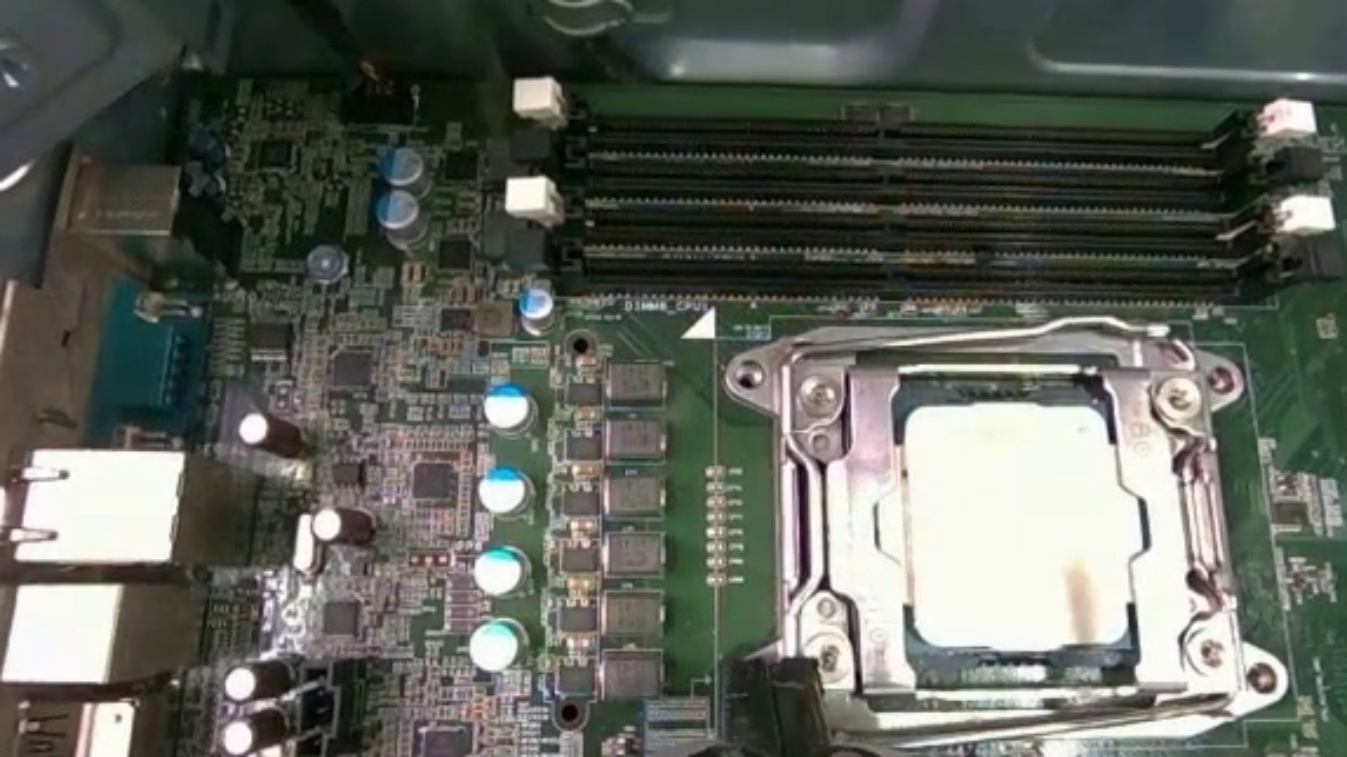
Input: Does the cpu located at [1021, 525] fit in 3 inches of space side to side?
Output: Yes
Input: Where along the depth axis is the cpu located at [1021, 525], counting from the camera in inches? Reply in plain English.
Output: The cpu located at [1021, 525] has a depth from the camera of 6.6 inches.
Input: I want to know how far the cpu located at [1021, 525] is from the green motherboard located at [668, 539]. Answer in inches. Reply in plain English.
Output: The distance separating the cpu located at [1021, 525] and the green motherboard located at [668, 539] is roughly 2.5 inches.
